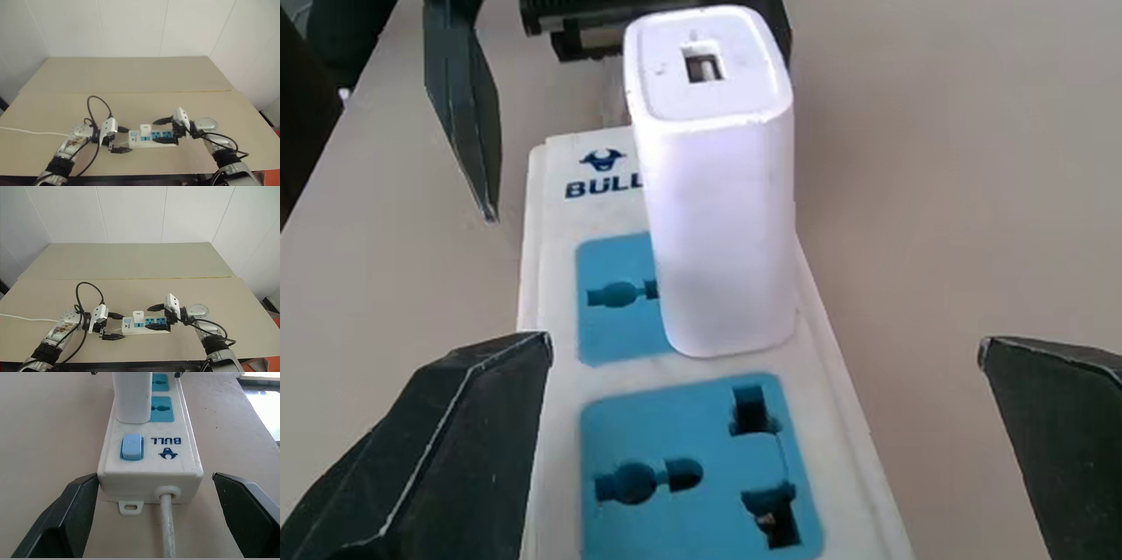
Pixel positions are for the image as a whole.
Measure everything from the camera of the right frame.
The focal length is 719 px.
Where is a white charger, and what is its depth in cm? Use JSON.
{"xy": [704, 180], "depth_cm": 10.8}
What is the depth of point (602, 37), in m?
0.21
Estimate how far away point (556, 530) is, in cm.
10.7
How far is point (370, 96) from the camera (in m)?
0.27
